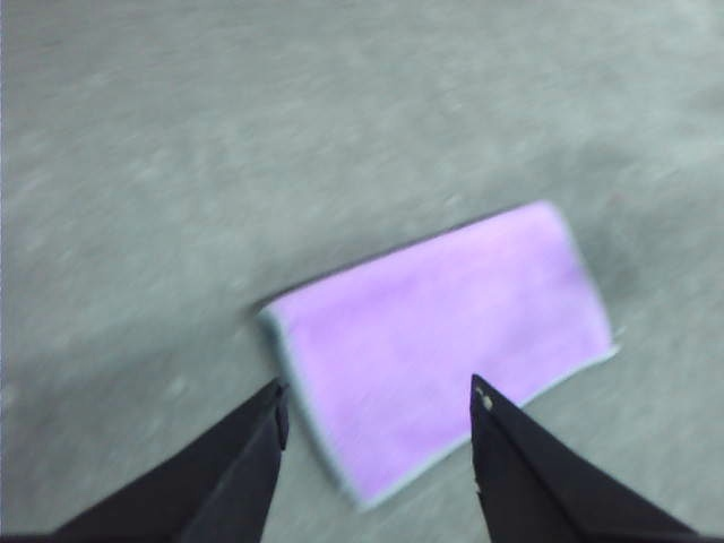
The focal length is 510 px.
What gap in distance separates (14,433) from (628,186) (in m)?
0.480

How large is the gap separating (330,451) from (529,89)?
36.7cm

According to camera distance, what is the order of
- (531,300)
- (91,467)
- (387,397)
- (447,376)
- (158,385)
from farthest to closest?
1. (531,300)
2. (447,376)
3. (387,397)
4. (158,385)
5. (91,467)

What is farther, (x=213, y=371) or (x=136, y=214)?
(x=136, y=214)

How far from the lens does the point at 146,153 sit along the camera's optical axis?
0.324m

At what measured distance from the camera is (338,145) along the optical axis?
375mm

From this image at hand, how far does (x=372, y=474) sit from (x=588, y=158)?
338 millimetres

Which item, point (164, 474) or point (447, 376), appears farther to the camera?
point (447, 376)

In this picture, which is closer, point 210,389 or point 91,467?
point 91,467

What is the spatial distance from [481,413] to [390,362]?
0.660 feet

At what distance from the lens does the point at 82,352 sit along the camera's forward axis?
268 mm

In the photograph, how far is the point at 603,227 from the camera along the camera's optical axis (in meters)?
0.433

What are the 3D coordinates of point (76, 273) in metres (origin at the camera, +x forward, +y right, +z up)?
(0.282, -0.164, -0.001)

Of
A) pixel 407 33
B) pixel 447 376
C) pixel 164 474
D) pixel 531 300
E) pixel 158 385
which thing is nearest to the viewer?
pixel 164 474

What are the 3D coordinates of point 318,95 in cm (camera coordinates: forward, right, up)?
(38.7, -4.4, 13.2)

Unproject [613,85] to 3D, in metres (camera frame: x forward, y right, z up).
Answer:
(0.519, 0.238, 0.186)

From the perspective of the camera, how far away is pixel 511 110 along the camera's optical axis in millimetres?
454

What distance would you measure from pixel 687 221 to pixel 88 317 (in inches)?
19.06

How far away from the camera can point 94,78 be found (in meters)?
0.332

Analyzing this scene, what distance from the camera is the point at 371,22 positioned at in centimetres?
43.9

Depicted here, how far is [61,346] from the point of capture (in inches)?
10.47

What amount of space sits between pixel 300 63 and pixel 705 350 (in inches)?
15.40

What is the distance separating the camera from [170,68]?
1.161 ft
